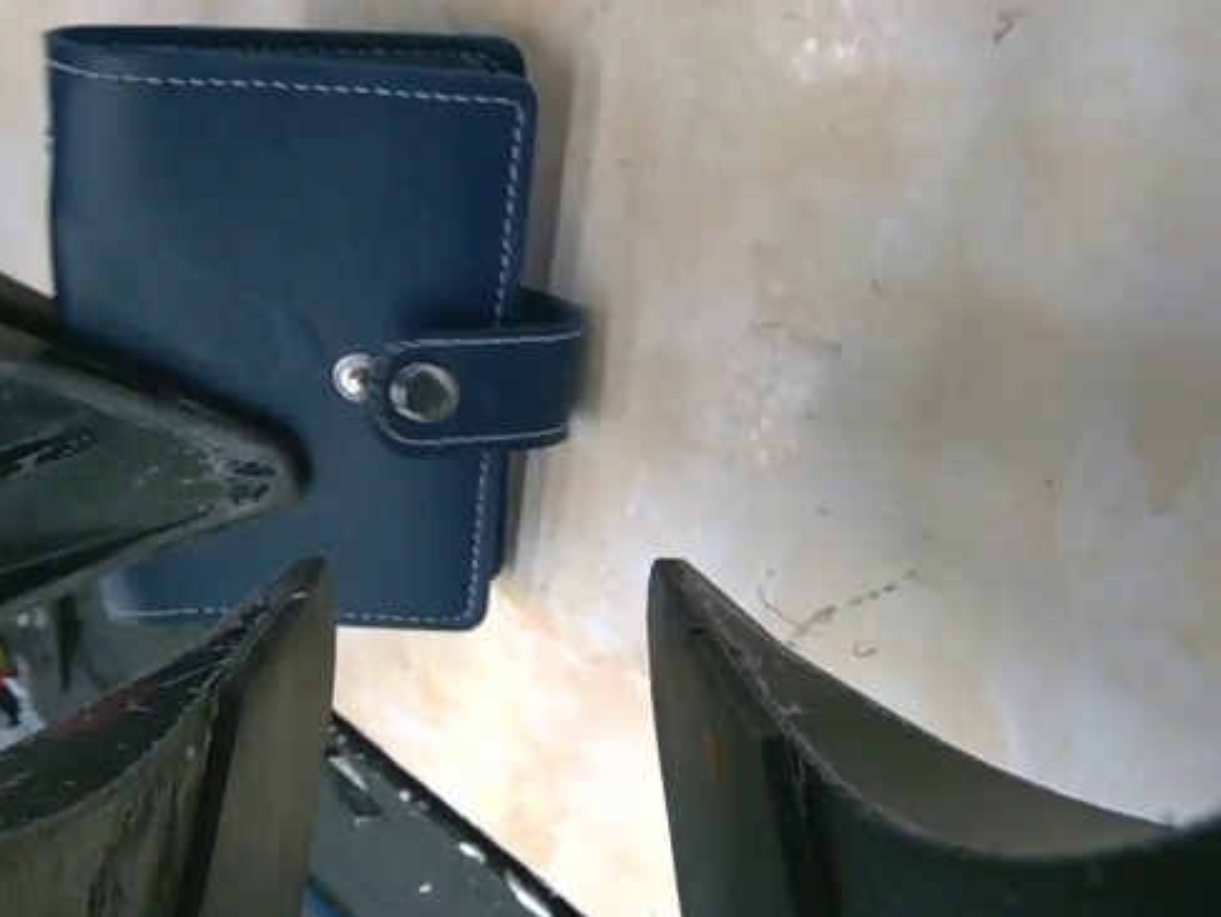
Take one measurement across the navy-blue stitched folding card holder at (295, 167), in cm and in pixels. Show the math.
Actual size ~ 8.5 cm
Opposite edges: (66, 327), (581, 327)
Apparent size = 581 - 66 = 515 px
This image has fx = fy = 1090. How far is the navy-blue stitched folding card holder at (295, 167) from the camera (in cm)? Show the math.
Depth = focal length * actual size / apparent size = 1090 * 8.5 / 515 = 18.0 cm
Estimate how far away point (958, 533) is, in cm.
14.9
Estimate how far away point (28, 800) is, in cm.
6.9
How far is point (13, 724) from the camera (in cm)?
46.7
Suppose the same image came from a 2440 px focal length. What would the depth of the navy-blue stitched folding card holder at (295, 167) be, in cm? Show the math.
Depth = focal length * actual size / apparent size = 2440 * 8.5 / 515 = 40.3 cm
